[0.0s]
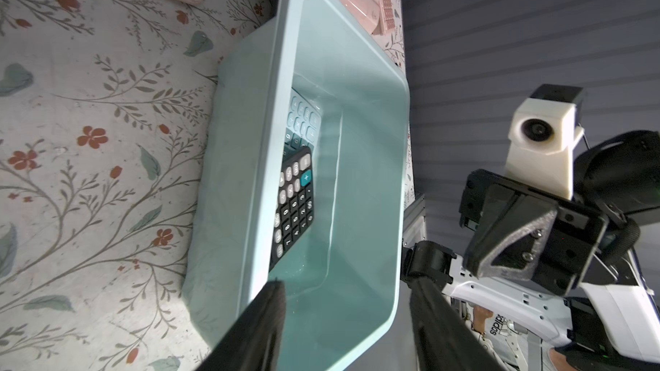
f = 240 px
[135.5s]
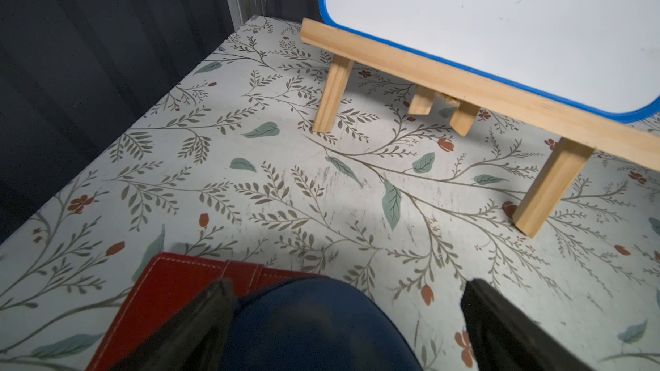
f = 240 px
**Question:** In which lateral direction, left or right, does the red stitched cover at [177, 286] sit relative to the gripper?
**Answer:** left

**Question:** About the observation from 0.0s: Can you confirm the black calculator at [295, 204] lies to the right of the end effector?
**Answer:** nope

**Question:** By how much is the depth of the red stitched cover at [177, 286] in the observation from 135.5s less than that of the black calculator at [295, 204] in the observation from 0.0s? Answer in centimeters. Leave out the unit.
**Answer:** 18.2

